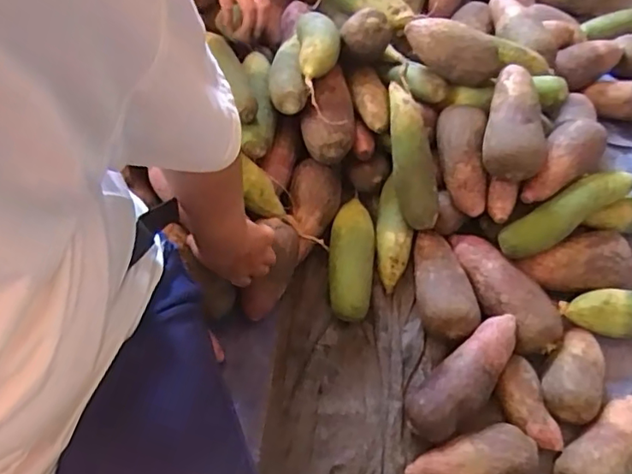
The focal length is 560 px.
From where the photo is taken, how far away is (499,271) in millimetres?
795

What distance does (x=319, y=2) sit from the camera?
93.3cm

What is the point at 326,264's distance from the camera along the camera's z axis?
2.752 ft

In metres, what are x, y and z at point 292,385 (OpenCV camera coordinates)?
(-0.032, 0.203, 0.763)

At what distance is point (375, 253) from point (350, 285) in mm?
74

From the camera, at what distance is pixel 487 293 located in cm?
79.1

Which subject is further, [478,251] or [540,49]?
[540,49]

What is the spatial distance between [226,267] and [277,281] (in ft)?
0.430

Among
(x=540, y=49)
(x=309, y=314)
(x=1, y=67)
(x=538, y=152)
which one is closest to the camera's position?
(x=1, y=67)

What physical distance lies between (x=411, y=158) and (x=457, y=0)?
1.561 feet

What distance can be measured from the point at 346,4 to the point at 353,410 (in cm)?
63.0

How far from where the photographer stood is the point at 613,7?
114.0 cm

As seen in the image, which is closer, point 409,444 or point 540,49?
point 409,444

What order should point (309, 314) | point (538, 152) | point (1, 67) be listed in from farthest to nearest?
point (309, 314) > point (538, 152) > point (1, 67)

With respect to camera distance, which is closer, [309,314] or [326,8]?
[309,314]

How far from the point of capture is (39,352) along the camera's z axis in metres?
0.250

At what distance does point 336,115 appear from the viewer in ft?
2.569

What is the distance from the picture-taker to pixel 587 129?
81.1 centimetres

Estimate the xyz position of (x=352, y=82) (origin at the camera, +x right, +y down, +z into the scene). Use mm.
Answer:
(56, -236, 852)

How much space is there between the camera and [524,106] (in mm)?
763

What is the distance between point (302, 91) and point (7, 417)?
1.918ft

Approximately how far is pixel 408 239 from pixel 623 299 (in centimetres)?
30.2

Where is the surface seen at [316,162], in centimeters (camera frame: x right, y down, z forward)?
(0.1, -11.0, 83.0)
